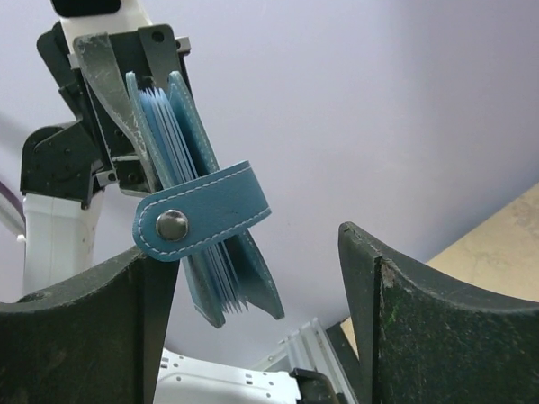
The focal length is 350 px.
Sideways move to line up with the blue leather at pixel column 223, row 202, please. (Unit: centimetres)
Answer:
It's 1.1 cm left.
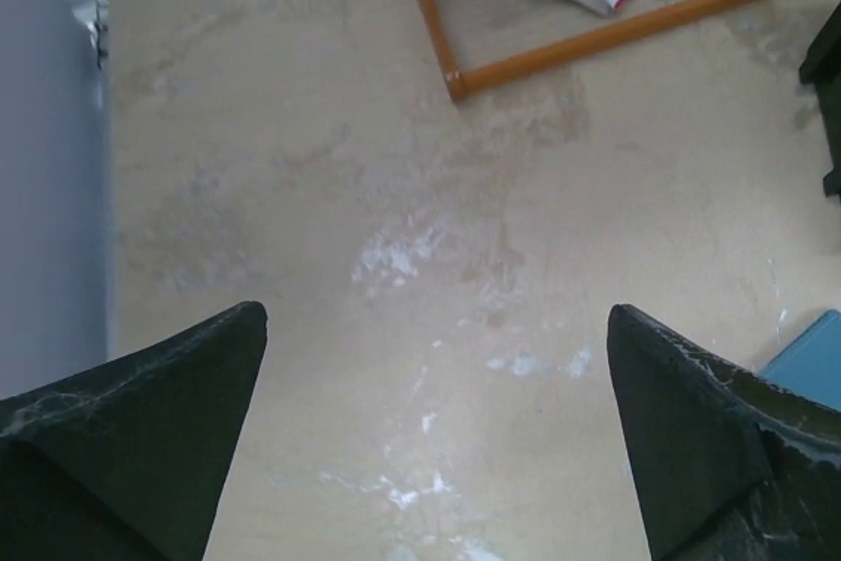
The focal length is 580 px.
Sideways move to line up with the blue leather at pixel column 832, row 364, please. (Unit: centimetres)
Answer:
It's 22.9 cm right.
